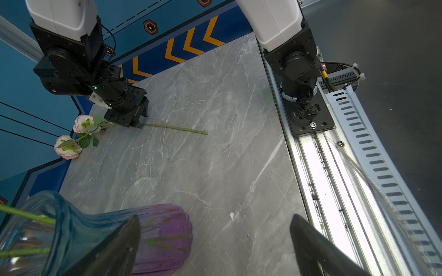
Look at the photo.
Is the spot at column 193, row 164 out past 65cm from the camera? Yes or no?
No.
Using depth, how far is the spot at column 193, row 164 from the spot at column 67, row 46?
About 27.9cm.
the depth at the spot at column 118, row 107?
About 35.9cm.
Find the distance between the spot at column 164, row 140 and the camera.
About 42.6cm.
